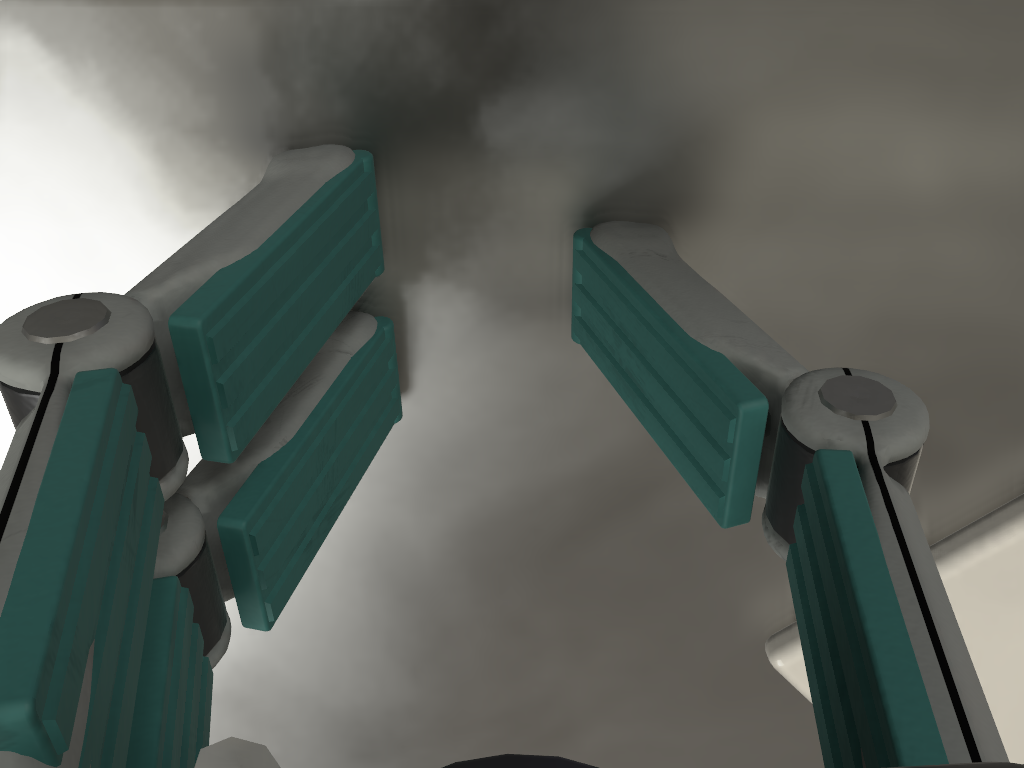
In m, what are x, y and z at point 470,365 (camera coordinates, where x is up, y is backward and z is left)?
(0.003, -0.153, 0.007)

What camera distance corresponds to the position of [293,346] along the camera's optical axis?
11.2cm

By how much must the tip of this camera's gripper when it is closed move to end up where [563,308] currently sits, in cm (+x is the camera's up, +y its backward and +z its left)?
(0.4, -1.6, -1.2)

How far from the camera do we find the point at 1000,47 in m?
0.130

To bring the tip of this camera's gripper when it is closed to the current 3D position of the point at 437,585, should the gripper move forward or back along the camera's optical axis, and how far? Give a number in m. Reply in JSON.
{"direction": "forward", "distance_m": 0.047}

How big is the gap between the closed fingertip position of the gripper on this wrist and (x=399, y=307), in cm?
2.0

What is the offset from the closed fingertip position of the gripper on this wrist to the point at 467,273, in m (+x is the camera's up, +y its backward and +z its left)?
(0.009, -0.011, 0.002)

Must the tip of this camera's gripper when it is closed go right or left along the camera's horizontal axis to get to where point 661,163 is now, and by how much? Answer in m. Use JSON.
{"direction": "right", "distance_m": 0.026}

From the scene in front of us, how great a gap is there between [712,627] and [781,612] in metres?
0.014

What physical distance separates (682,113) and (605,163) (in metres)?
0.013

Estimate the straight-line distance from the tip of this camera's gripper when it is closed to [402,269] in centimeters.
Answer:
1.9

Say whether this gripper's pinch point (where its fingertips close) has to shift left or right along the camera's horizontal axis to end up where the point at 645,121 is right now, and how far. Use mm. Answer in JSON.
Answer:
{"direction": "right", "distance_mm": 23}

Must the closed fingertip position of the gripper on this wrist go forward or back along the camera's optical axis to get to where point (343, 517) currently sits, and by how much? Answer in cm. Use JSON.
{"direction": "forward", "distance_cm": 3.6}

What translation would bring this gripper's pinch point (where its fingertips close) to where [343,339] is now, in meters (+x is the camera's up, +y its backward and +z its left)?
(-0.001, -0.004, 0.020)

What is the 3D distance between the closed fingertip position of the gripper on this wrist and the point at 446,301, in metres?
0.016

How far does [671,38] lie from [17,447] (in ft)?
0.306

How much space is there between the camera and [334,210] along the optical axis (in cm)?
11.8

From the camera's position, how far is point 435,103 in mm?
130

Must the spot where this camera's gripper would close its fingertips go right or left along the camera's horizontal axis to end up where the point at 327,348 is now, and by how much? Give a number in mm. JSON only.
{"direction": "left", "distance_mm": 22}

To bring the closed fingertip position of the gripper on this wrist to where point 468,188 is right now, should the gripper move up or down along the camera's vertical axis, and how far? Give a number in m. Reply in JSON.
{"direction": "up", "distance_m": 0.021}
